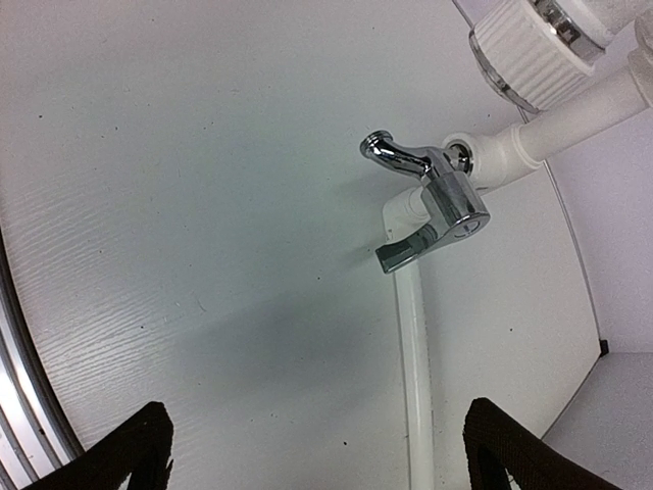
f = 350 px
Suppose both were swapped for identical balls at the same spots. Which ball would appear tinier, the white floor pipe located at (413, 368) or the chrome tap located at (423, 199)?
the white floor pipe

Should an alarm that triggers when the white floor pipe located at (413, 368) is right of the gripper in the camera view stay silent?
no

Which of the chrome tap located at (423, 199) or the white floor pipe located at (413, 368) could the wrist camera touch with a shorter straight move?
the chrome tap

